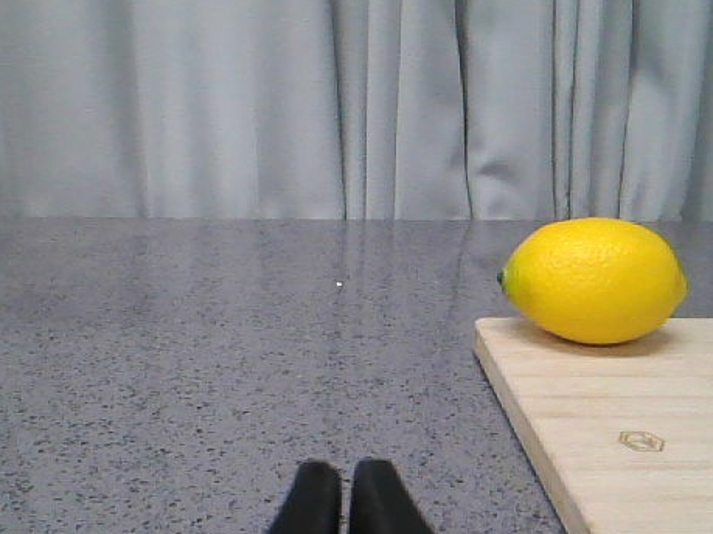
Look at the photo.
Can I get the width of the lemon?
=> 0.072 m
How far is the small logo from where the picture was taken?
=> 0.306 m
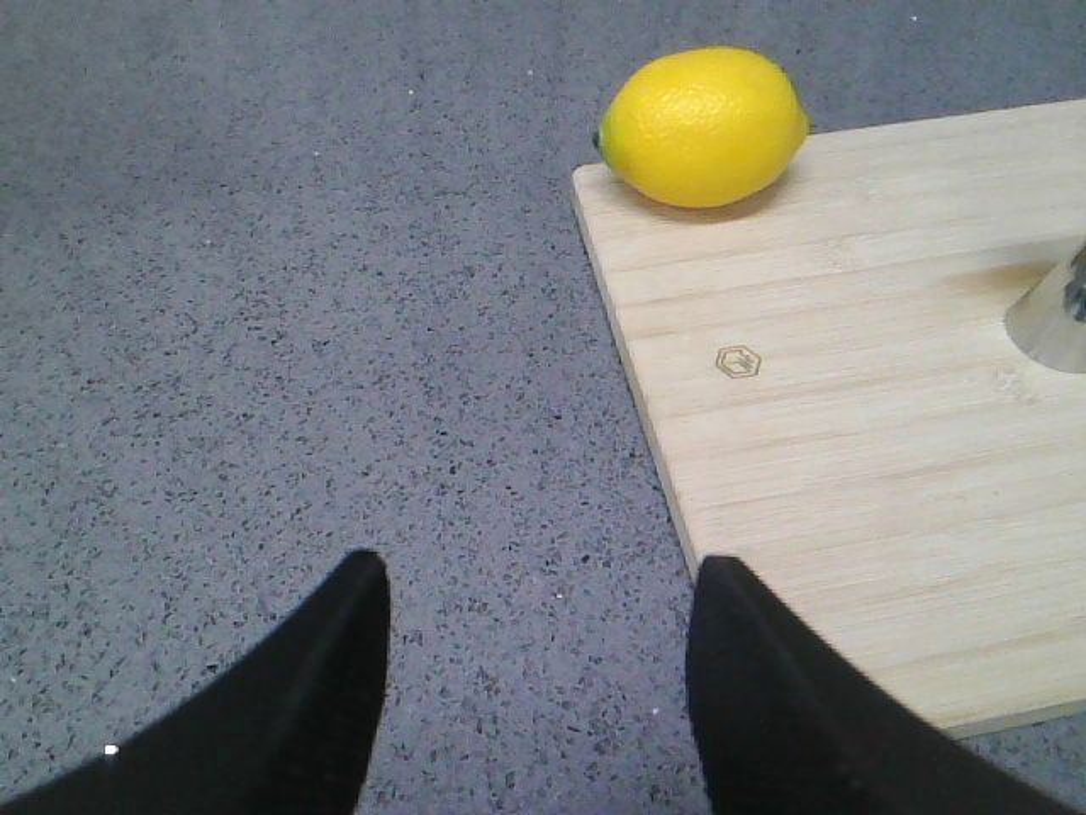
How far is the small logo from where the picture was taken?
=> 0.321 m
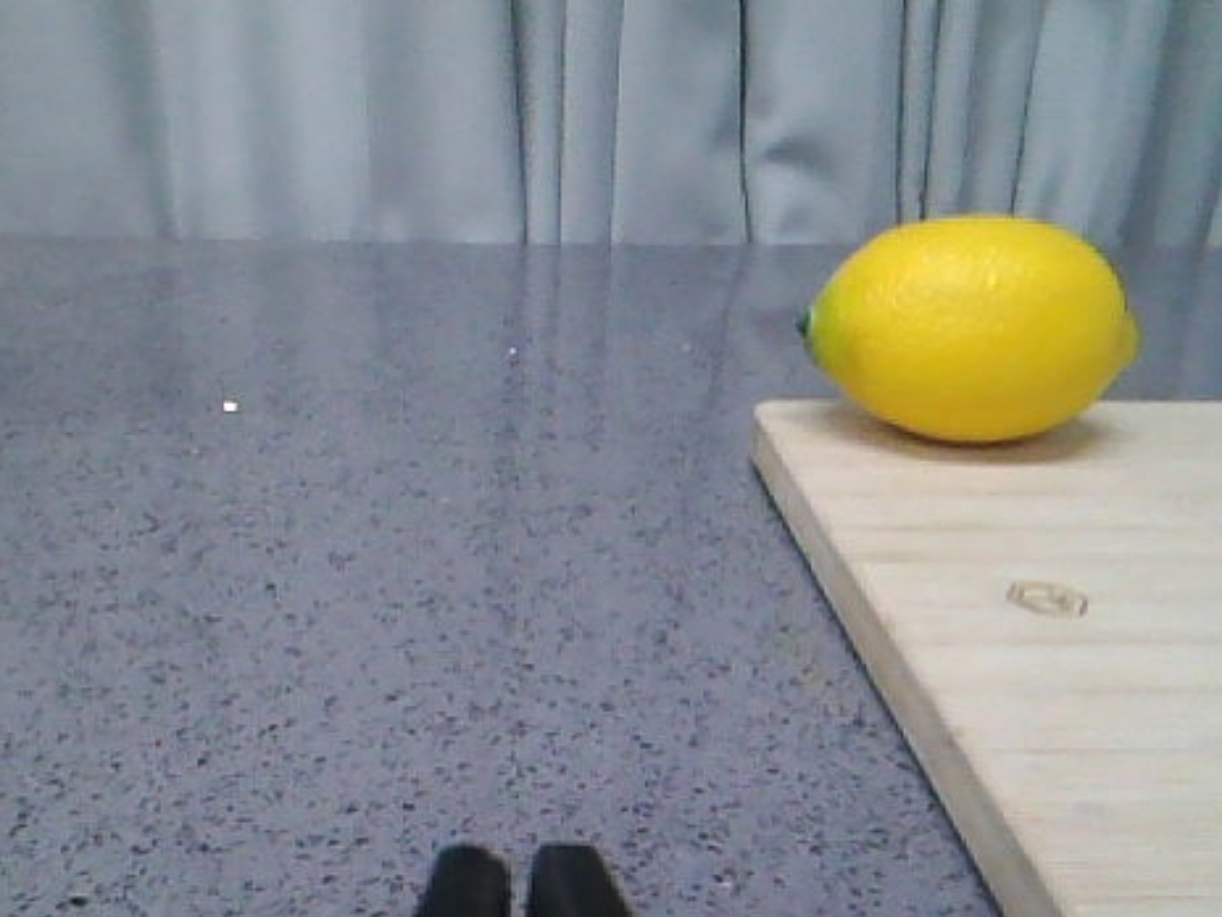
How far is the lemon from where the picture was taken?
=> 0.346 m
